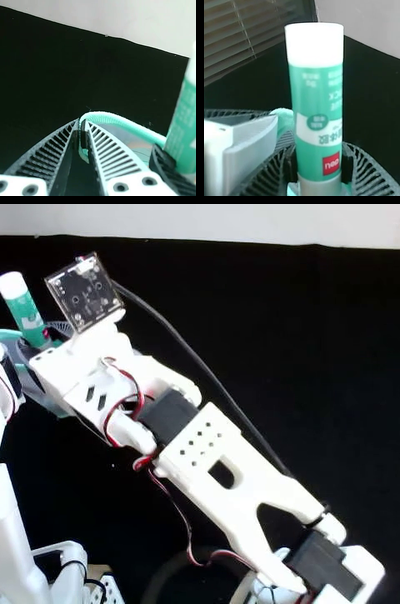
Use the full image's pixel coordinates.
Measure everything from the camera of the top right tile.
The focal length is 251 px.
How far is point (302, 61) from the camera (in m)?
0.100
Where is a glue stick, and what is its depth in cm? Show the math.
Pixel: (317, 106)
Endpoints: (294, 120), (342, 120)
Size in the image = 342 - 294 = 48 px
Real size ~ 2.2 cm
Distance = focal length * real size / size in the image = 251 * 2.2 / 48 = 11.5 cm
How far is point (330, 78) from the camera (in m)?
0.104
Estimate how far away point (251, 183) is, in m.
0.098
